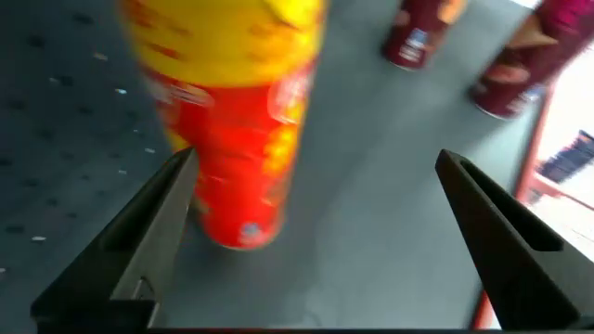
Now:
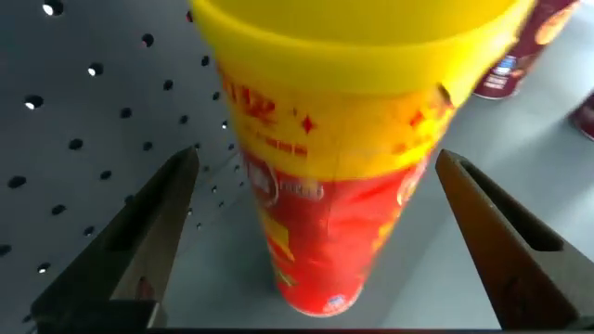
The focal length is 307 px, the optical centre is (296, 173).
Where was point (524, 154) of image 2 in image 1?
[429, 118]
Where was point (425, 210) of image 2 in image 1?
[344, 163]
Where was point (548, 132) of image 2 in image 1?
[450, 101]
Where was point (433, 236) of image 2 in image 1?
[349, 185]
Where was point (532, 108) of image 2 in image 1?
[440, 80]
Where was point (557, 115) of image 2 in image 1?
[458, 87]
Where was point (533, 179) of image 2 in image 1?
[433, 139]
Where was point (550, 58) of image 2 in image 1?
[459, 39]
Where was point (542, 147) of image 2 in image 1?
[443, 113]
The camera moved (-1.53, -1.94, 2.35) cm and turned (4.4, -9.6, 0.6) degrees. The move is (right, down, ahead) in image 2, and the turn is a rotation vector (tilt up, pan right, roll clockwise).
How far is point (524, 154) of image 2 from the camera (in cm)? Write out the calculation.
Same point in image 1: (429, 118)
Lens distortion: small
Without the rotation = (429, 118) rotated by (-4.4, 9.6, -0.6) degrees = (493, 136)
Parallax in x = 493 - 524 = -31 px
Pixels from centre = 493 - 296 = 197 px
Depth = (focal length * move right - pixels from centre * move ahead) / parallax = (307 * (-1.53) - 197 * 2.35) / (-31) = (-469.71 - 462.95) / (-31) = -932.66 / (-31) = 30.1 cm
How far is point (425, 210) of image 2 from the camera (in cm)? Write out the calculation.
Same point in image 1: (344, 163)
Lens distortion: small
Without the rotation = (344, 163) rotated by (-4.4, 9.6, -0.6) degrees = (399, 186)
Parallax in x = 399 - 425 = -26 px
Pixels from centre = 399 - 296 = 103 px
Depth = (focal length * move right - pixels from centre * move ahead) / parallax = (307 * (-1.53) - 103 * 2.35) / (-26) = (-469.71 - 242.05) / (-26) = -711.76 / (-26) = 27.4 cm
